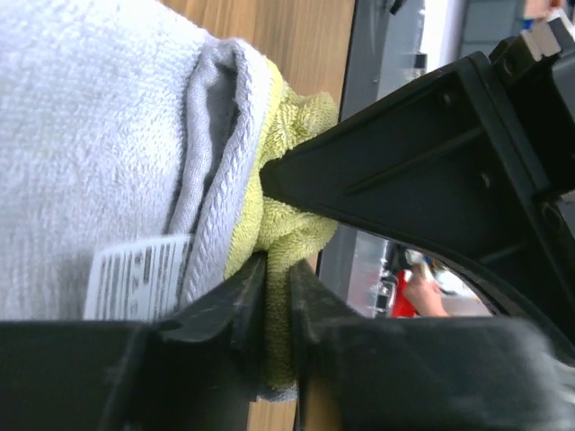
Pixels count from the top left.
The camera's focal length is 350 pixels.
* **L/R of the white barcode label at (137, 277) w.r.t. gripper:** left
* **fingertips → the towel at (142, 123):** 80mm
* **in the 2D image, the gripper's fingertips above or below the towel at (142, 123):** below
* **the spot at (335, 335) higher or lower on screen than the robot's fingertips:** lower
